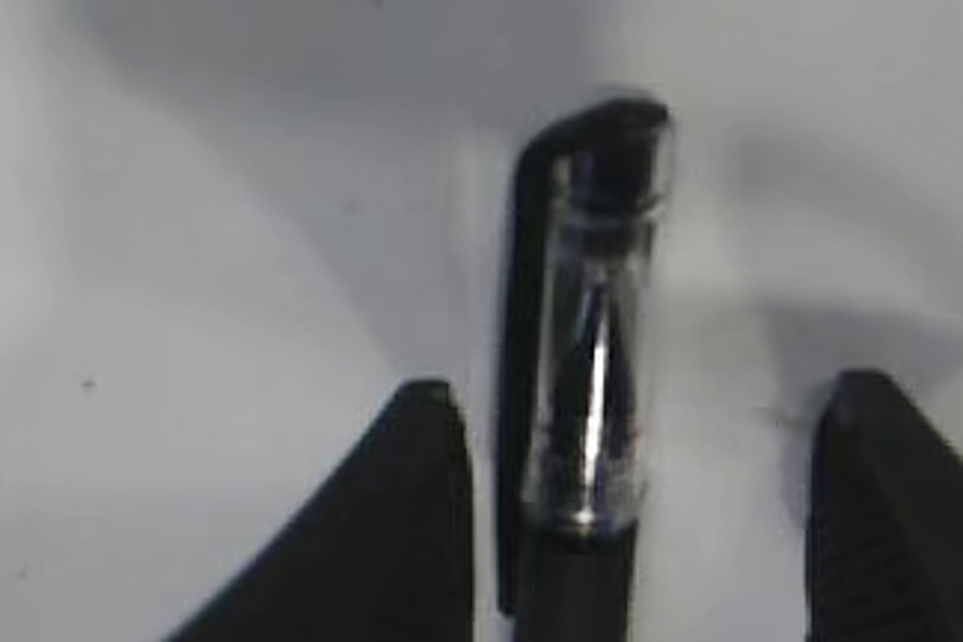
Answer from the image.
Find the left/right offset of the pen relative to the tips of the gripper. Answer in inches. Number only. Count right as positive.
-0.2
i need the depth for the pen
Answer in inches. Number only.
4.7
